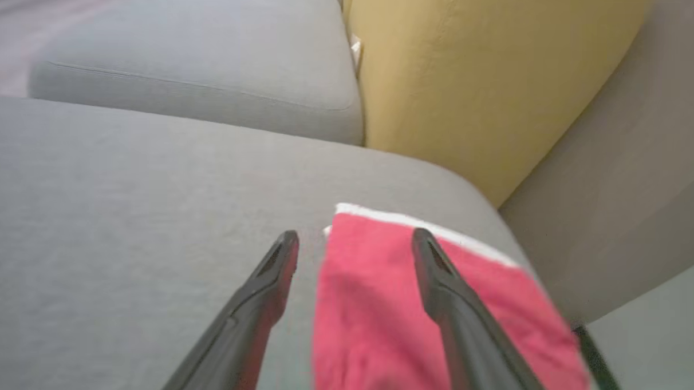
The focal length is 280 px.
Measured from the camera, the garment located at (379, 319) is 15.1 cm away.
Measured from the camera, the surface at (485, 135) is 45.9 cm away.
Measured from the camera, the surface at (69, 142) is 24.1 cm away.
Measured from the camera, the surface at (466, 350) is 6.2 cm away.
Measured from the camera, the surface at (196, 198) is 22.6 cm away.
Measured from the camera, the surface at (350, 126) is 53.9 cm away.
